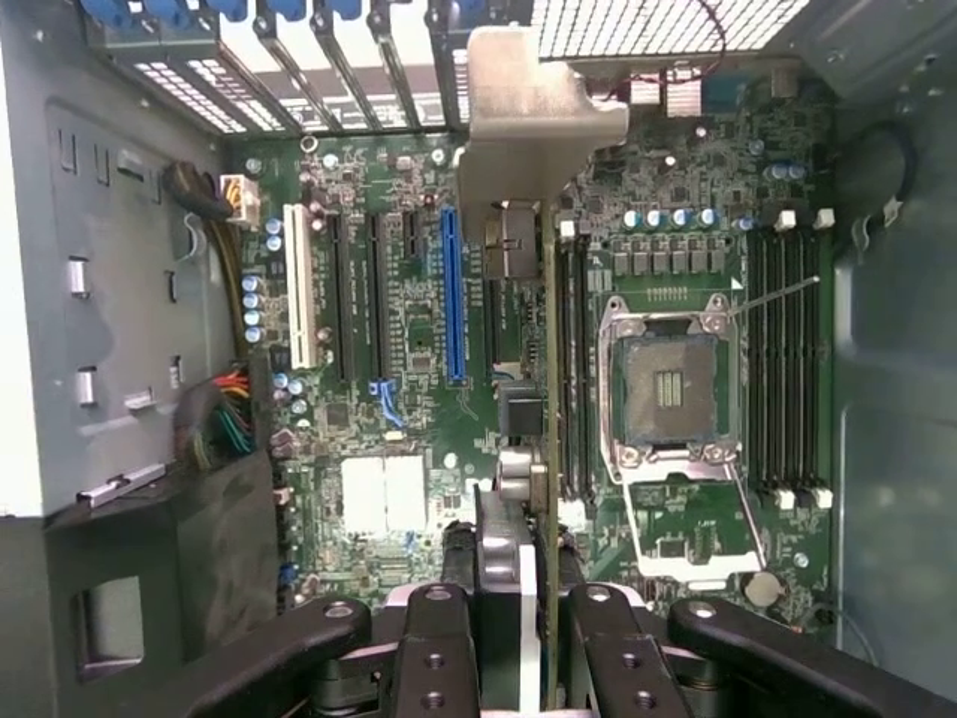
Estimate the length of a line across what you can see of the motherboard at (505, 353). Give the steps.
Physical span ~ 30.5 cm
Edge pixels: (269, 356), (828, 349)
Apparent span = sqrt((828 - 269)**2 + (356 - 349)**2) = 559 px
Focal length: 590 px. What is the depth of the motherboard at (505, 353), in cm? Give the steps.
Depth = focal length * physical span / apparent span = 590 * 30.5 / 559 = 32.2 cm
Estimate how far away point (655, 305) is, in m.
0.319
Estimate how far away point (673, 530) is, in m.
0.328
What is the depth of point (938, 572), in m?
0.250
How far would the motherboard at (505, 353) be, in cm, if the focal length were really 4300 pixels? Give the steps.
Depth = focal length * physical span / apparent span = 4300 * 30.5 / 559 = 234.6 cm
